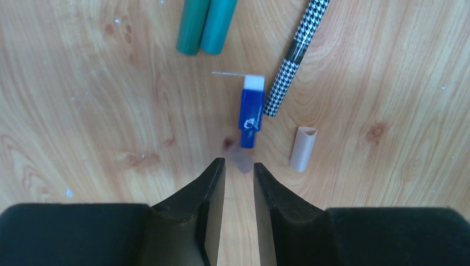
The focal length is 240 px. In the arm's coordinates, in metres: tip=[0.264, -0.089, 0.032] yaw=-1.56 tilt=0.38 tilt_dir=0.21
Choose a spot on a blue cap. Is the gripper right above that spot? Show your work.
Blue cap: at (247, 139)
Spot straight below the gripper: (241, 146)
Offset right in the picture ~ 0.004 m
Offset up in the picture ~ 0.012 m
Picture right, in the arm's axes = (cos(yaw), sin(yaw)) = (cos(-1.56), sin(-1.56)) = (0.011, -1.000)
Picture up, in the arm's axes = (-sin(yaw), cos(yaw)) = (1.000, 0.011)
Move = offset right * picture right + offset up * picture up = 0.004 * (0.011, -1.000) + 0.012 * (1.000, 0.011) = (0.012, -0.004) m
Target = tip + move = (0.264, -0.089) + (0.012, -0.004) = (0.276, -0.093) m
Distance to move = sqrt(0.012**2 + (-0.004)**2) = 0.013 m
Lined up (within 0.02 m)? 0.013 < 0.02, so yes
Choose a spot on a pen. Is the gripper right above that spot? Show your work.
Pen: at (286, 69)
Spot straight below the gripper: (241, 146)
Offset right in the picture ~ 0.025 m
Offset up in the picture ~ 0.057 m
Picture right, in the arm's axes = (cos(yaw), sin(yaw)) = (cos(-1.56), sin(-1.56)) = (0.011, -1.000)
Picture up, in the arm's axes = (-sin(yaw), cos(yaw)) = (1.000, 0.011)
Move = offset right * picture right + offset up * picture up = 0.025 * (0.011, -1.000) + 0.057 * (1.000, 0.011) = (0.057, -0.024) m
Target = tip + move = (0.264, -0.089) + (0.057, -0.024) = (0.321, -0.113) m
Distance to move = sqrt(0.057**2 + (-0.024)**2) = 0.062 m
Lined up (within 0.02 m)? 0.062 >= 0.02, so no
